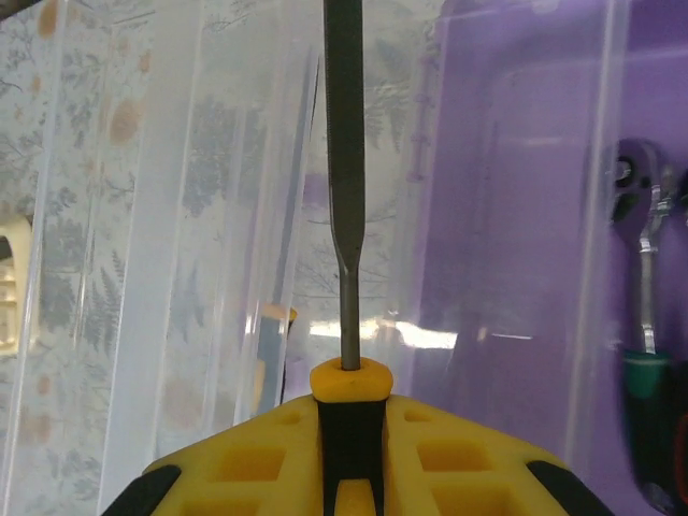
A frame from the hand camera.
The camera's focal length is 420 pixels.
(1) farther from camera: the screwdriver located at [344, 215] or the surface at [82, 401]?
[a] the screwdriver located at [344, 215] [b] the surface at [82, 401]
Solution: [b]
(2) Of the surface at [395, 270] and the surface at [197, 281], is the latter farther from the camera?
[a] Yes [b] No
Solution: [a]
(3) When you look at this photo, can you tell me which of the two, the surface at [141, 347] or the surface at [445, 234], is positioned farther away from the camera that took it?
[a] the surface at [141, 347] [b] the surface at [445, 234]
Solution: [a]
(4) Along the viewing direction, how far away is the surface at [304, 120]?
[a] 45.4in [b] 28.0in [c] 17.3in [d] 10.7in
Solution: [d]
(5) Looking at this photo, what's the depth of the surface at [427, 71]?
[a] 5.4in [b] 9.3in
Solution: [b]
